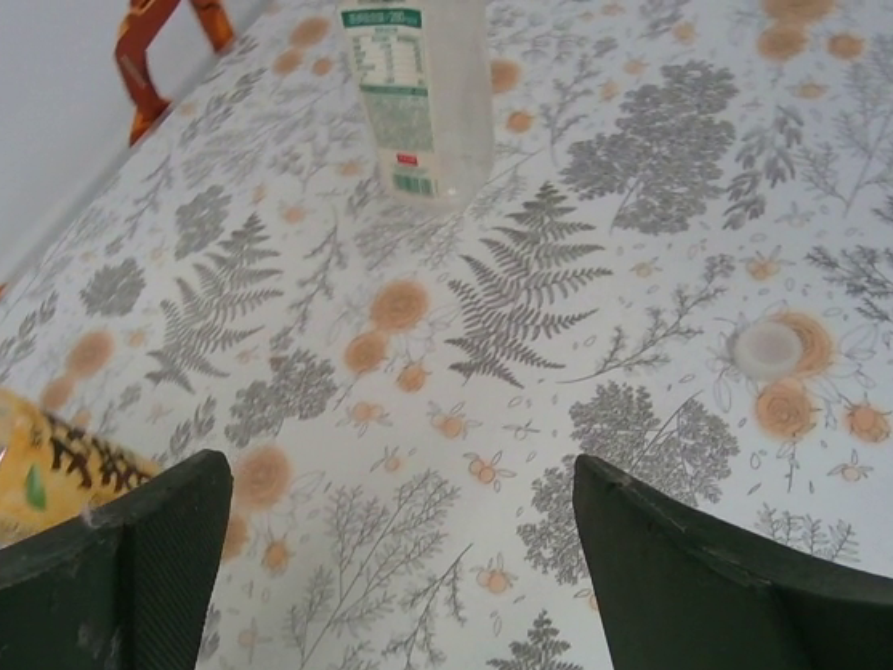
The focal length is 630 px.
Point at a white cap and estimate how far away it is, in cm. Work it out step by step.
Location: (768, 348)
Opposite edges: (758, 324), (776, 379)
Apparent span = sqrt((776 - 758)**2 + (379 - 324)**2) = 58 px
True span ~ 3.4 cm
Distance from the camera = focal length * true span / apparent span = 630 * 3.4 / 58 = 36.9 cm
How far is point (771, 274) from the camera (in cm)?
37.1
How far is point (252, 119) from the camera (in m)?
0.559
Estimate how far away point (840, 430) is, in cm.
32.7
